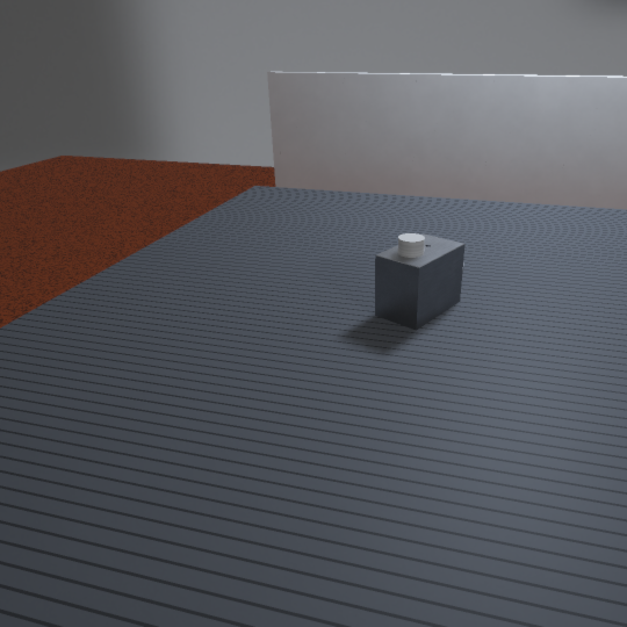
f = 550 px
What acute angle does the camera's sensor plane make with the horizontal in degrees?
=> around 63°
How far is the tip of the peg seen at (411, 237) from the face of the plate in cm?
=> around 1.4 cm
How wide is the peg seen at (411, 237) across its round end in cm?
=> around 2.2 cm
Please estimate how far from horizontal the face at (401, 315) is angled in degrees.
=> around 90°
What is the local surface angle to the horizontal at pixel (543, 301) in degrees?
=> around 0°
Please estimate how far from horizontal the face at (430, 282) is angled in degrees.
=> around 90°
